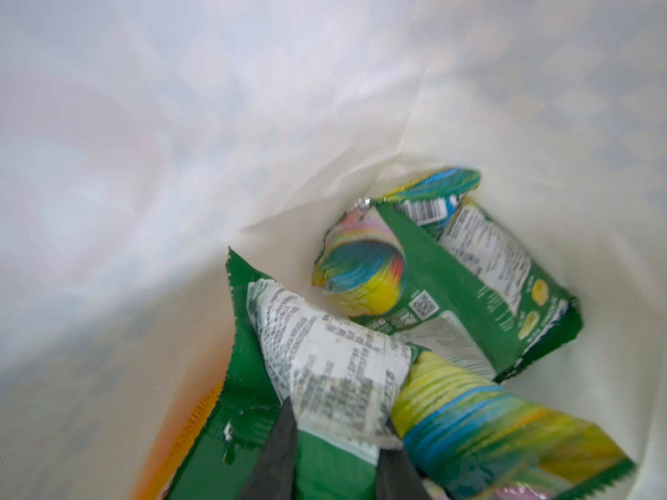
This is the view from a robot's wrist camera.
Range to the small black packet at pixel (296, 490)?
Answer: I can't tell, because I don't see any small black packet.
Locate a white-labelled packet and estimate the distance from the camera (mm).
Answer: (330, 368), 75 millimetres
